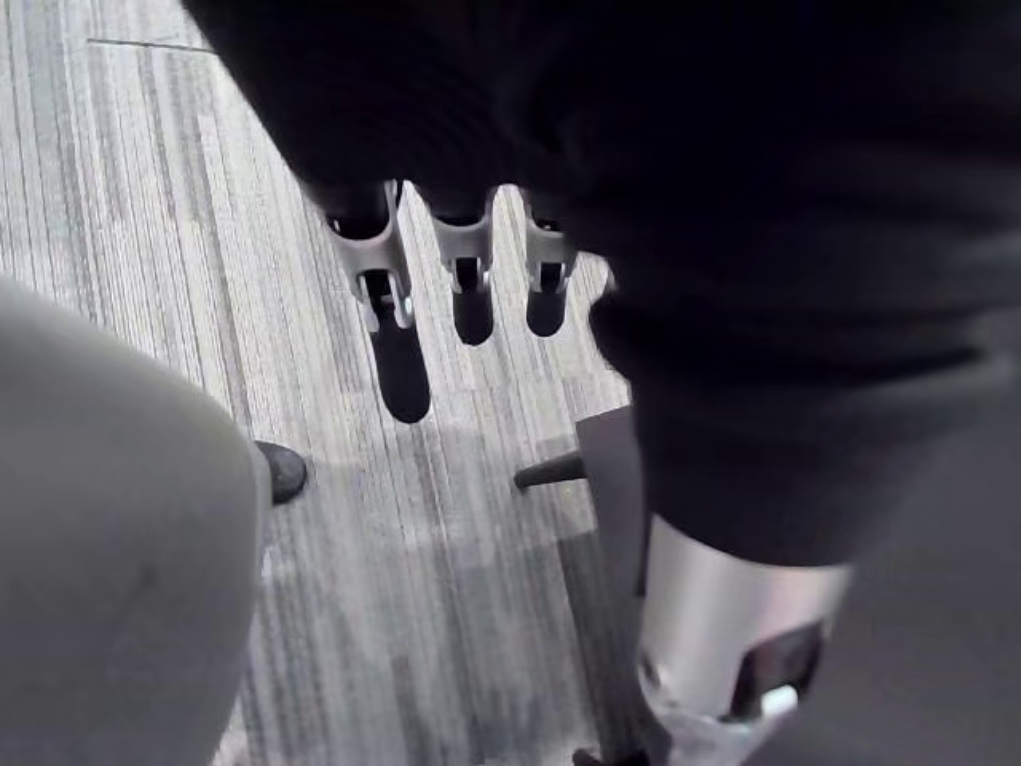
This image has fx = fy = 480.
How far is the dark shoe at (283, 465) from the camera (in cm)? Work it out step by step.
Physical size ≈ 5.7 cm
Endpoints: (278, 446), (293, 497)
Apparent size = √((293 − 278)² + (497 − 446)²) = 53 px
Distance from the camera = focal length × physical size / apparent size = 480 × 5.7 / 53 = 51.6 cm
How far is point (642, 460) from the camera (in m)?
0.08
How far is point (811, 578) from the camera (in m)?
0.07
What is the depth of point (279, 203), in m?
0.58
